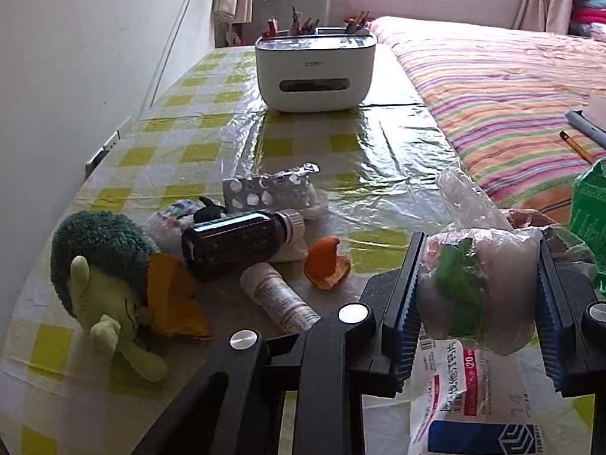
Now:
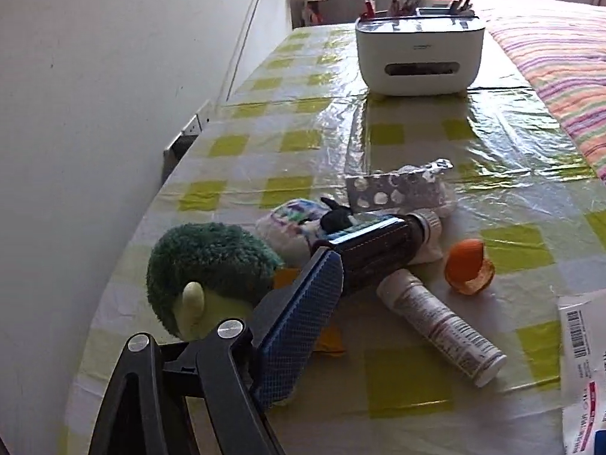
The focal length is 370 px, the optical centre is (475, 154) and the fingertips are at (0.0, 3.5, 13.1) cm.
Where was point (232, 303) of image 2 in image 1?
[113, 280]
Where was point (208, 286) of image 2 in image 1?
[93, 263]
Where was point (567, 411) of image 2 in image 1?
[414, 404]
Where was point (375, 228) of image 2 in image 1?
[236, 221]
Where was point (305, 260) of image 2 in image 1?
[177, 248]
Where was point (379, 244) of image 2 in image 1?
[238, 235]
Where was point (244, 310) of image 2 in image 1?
[122, 288]
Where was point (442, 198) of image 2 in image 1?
[309, 201]
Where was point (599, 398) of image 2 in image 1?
[441, 390]
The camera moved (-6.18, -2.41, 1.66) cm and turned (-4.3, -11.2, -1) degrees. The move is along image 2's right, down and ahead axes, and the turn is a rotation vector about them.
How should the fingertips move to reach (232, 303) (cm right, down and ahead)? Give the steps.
Same point in image 1: (113, 280)
Lens distortion: too large to triangulate
Estimated depth ≈ 17.8 cm
Right of the camera ≈ -14.9 cm
Down from the camera ≈ 9.1 cm
Offset = (right, down, depth) − fingertips = (-14.9, 9.1, 17.8) − (0.0, 3.5, 13.1) = (-14.9, 5.6, 4.7) cm
Between the fingers? no
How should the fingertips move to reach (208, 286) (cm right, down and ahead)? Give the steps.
Same point in image 1: (93, 263)
Lens distortion: too large to triangulate
Estimated depth ≈ 17.0 cm
Right of the camera ≈ -16.1 cm
Down from the camera ≈ 8.0 cm
Offset = (right, down, depth) − fingertips = (-16.1, 8.0, 17.0) − (0.0, 3.5, 13.1) = (-16.1, 4.5, 3.9) cm
Between the fingers? no
